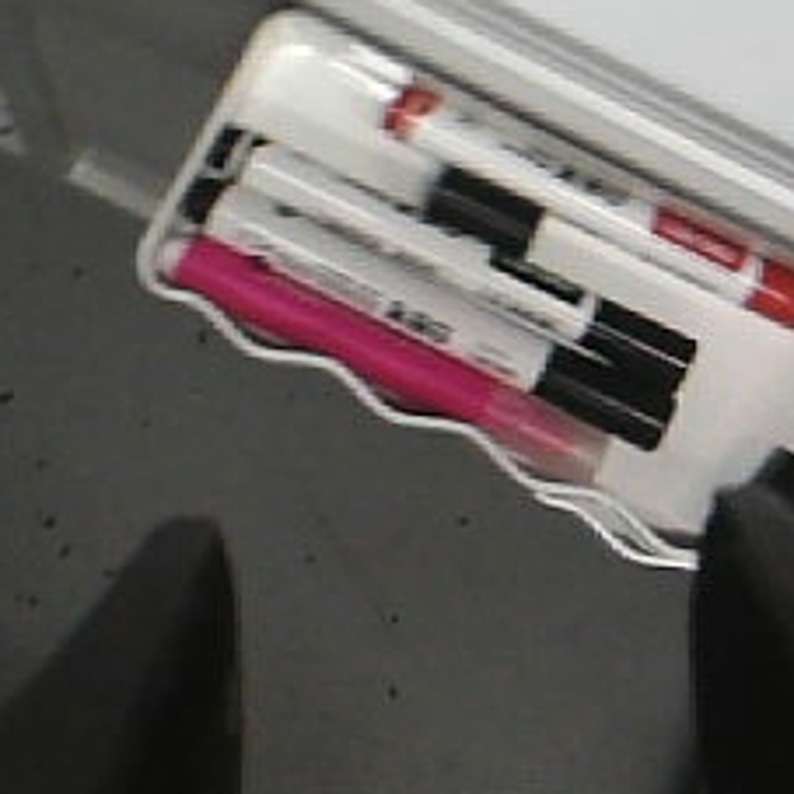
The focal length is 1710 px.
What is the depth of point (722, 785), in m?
0.11
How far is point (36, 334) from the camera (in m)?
1.15
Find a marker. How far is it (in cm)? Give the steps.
Pixel: (428, 379)
Edges: (162, 251), (598, 466)
Size in pixels = √((598 − 162)² + (466 − 251)²) = 486 px
Real size ≈ 13.1 cm
Distance from the camera = focal length × real size / size in pixels = 1710 × 13.1 / 486 = 46.1 cm
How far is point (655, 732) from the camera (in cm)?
112.9
